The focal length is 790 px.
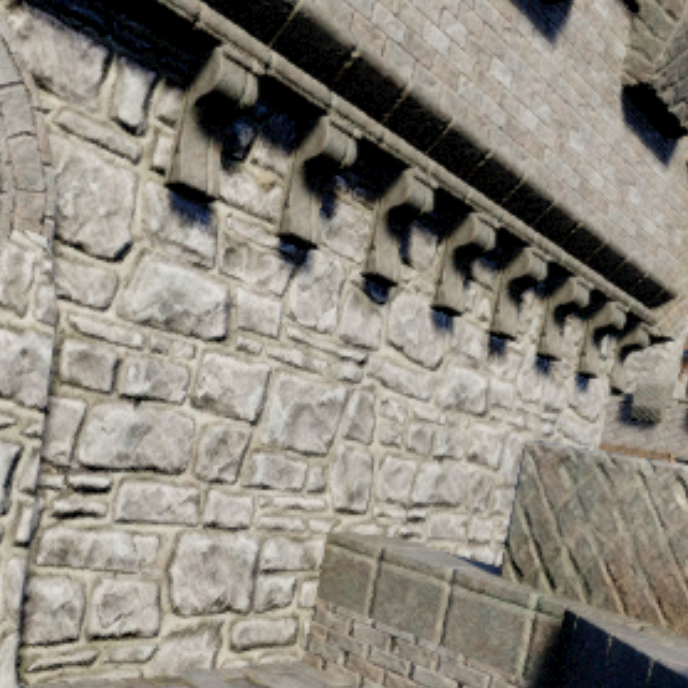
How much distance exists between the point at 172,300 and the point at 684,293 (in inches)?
297

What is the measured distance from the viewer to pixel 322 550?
20.5ft

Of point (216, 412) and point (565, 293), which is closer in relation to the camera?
point (216, 412)

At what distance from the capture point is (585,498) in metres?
5.43

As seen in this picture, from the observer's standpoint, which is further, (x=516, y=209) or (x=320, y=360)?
(x=516, y=209)

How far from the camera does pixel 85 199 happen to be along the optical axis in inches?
174

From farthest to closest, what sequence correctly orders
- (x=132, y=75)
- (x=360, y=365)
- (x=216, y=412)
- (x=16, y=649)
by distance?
1. (x=360, y=365)
2. (x=216, y=412)
3. (x=132, y=75)
4. (x=16, y=649)

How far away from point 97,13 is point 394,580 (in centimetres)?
424

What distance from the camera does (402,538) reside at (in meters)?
7.08

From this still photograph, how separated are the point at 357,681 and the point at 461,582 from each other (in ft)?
3.80

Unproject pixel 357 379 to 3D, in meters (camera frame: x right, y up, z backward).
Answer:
(0.08, -0.30, -6.44)

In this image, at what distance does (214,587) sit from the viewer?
538cm

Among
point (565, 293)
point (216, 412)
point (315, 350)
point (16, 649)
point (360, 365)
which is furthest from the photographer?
point (565, 293)

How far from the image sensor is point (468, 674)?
5334 millimetres

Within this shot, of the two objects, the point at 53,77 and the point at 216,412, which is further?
the point at 216,412

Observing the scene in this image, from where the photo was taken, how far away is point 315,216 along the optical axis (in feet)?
18.9

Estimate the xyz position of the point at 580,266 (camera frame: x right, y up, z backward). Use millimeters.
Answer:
(2346, 764, -8587)

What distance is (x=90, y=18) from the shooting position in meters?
4.39

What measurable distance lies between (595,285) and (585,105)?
187 cm

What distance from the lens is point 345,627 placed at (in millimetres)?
5992

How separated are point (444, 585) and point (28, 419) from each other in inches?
123

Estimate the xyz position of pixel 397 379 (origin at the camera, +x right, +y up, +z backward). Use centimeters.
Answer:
(42, -32, -686)

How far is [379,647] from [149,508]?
2094 millimetres
